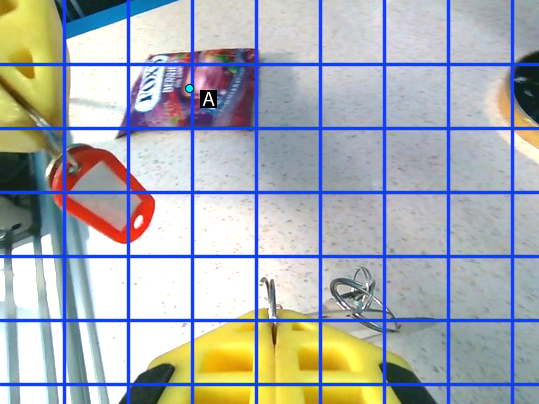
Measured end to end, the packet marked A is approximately 0.159 meters.
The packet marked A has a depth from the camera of 0.388 meters.
